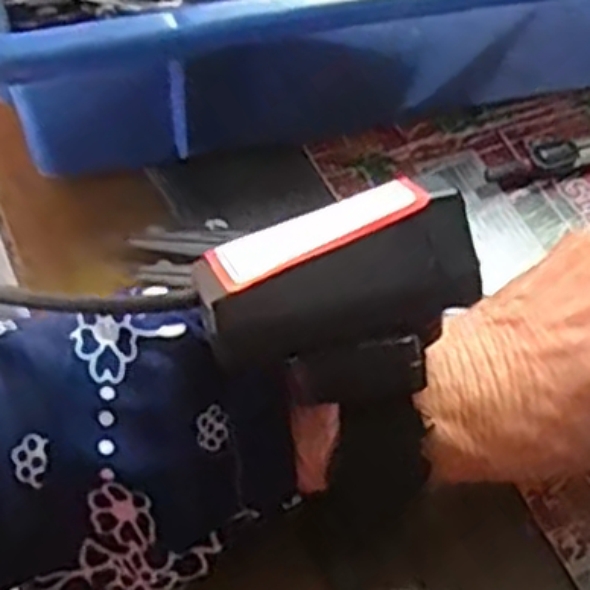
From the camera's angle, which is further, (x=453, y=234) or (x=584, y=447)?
(x=584, y=447)

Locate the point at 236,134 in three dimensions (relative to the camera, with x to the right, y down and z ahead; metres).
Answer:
(-0.022, -0.063, 0.377)

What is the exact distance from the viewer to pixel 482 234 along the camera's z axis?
1.231 feet

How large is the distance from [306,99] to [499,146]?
89 millimetres

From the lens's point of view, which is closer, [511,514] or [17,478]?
[17,478]

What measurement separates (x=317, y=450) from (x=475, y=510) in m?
0.073

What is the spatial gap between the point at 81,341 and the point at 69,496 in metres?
0.039

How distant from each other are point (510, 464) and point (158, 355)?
3.96 inches

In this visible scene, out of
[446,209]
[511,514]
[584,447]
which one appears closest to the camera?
[446,209]

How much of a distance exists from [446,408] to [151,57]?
0.156 m

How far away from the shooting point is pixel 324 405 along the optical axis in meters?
0.250

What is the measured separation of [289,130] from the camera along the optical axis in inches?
15.14

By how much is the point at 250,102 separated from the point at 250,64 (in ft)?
0.070

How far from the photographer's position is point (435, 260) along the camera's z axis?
236mm

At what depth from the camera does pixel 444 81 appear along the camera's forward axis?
38.9 centimetres

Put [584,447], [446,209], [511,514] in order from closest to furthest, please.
[446,209] → [584,447] → [511,514]

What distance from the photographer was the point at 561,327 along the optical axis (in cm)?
26.6

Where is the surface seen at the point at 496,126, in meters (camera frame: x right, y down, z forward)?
(0.088, -0.074, 0.407)

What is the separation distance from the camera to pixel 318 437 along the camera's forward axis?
10.04 inches

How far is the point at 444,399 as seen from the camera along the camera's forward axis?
0.261m

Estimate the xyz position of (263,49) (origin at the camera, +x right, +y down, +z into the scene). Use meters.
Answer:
(-0.011, -0.087, 0.339)

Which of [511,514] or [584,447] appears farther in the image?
[511,514]

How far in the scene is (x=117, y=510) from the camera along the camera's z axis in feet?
0.835
